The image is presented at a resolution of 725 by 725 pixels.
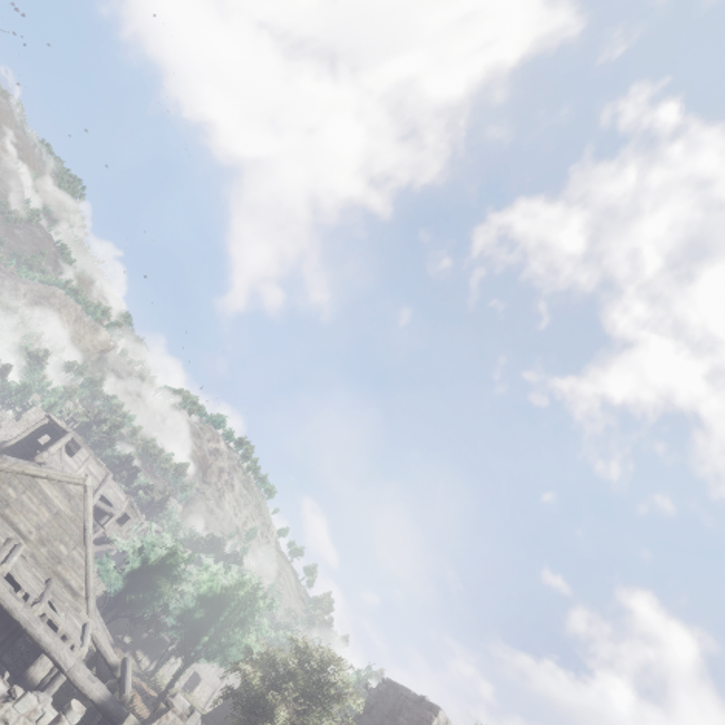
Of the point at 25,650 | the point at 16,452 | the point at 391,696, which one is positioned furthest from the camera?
the point at 16,452

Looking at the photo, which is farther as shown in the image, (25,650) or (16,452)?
(16,452)

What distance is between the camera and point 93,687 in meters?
17.1

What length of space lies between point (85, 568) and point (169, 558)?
12.6m

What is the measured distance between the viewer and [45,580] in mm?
18466

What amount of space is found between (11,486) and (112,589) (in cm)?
1364

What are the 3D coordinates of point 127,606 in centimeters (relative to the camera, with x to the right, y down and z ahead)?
(-1409, 1443, 2899)

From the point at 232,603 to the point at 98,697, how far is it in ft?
45.4

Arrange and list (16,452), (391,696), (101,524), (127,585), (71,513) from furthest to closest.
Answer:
(16,452), (101,524), (127,585), (391,696), (71,513)

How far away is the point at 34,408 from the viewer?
66223mm

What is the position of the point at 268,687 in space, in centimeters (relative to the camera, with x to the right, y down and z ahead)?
(-401, 1328, 2071)

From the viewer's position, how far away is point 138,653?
40994 mm

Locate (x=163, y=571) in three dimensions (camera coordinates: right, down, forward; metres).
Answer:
(-12.60, 12.95, 30.55)

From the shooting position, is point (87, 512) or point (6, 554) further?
point (87, 512)

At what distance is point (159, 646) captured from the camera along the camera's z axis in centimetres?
4220

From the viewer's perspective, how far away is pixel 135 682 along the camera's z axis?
99.1 feet

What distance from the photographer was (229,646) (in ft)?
89.2

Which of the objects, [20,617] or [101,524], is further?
[101,524]

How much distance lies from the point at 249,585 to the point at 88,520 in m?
14.4

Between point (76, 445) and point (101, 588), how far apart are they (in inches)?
882

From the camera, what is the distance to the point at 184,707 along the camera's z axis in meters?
17.4

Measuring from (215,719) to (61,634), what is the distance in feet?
67.5

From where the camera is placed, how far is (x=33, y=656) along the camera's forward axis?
69.7ft
